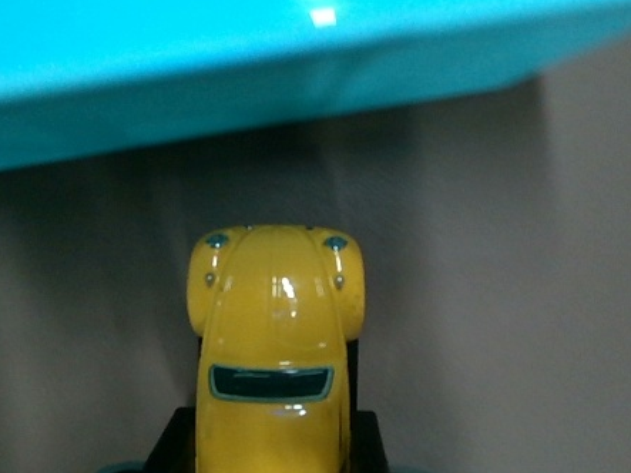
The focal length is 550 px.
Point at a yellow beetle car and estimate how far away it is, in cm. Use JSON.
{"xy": [274, 289], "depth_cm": 13.8}
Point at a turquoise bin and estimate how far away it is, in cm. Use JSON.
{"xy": [22, 36], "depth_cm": 17.0}
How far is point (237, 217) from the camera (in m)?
0.174
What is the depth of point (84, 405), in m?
0.176
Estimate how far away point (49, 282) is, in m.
0.174
